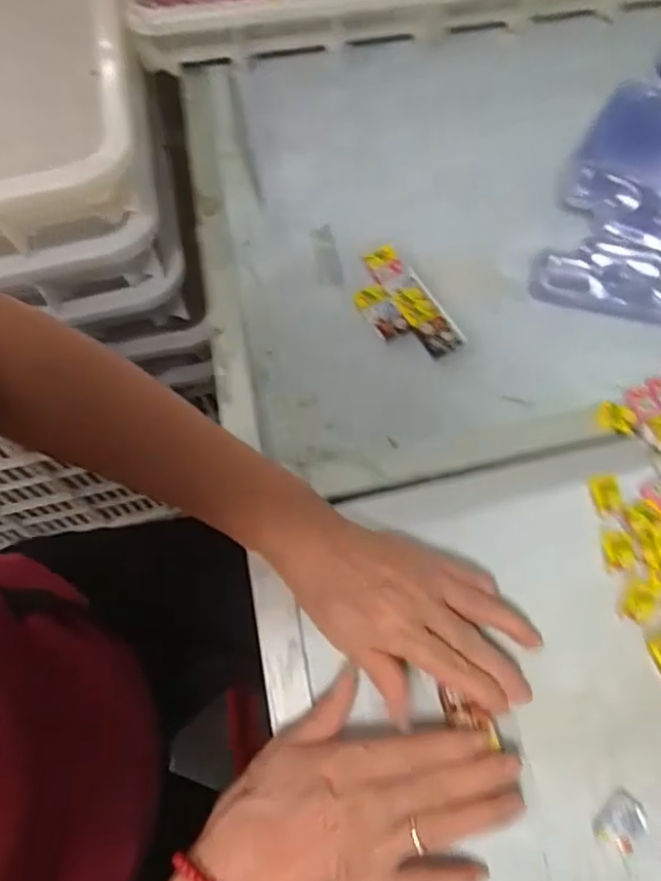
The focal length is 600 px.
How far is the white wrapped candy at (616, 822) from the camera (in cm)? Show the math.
Opposite edges: (634, 796), (601, 843)
Actual span ≈ 3.0 cm
Apparent span = √((634 - 601)² + (843 - 796)²) = 57 px
Distance = focal length × actual span / apparent span = 600 × 3.0 / 57 = 31.6 cm
